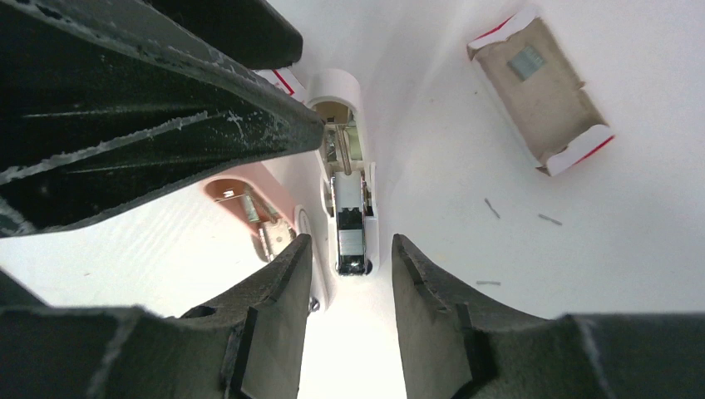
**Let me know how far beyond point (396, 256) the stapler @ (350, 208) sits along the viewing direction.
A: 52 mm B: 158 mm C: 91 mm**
A

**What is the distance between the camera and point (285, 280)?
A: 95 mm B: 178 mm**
A

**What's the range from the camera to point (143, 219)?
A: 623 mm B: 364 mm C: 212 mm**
C

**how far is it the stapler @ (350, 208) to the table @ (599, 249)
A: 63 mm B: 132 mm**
B

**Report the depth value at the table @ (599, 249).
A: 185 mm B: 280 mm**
A

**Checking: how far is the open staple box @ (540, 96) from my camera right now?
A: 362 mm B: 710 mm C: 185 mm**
C

